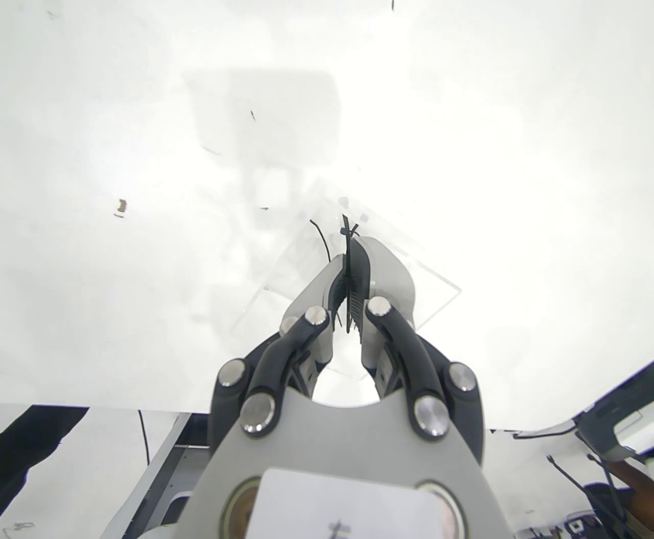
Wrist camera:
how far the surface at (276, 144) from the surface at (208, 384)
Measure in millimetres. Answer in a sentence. As the crow flies, the surface at (276, 144) to the surface at (208, 384) is 216 mm.
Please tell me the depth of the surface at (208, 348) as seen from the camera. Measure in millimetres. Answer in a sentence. The z-distance from the camera to the surface at (208, 348) is 185 mm.
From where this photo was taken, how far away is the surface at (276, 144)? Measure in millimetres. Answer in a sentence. Measured from the camera, the surface at (276, 144) is 117 mm away.
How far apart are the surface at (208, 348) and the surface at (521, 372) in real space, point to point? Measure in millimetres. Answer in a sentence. The estimated distance from the surface at (521, 372) to the surface at (208, 348) is 311 mm.
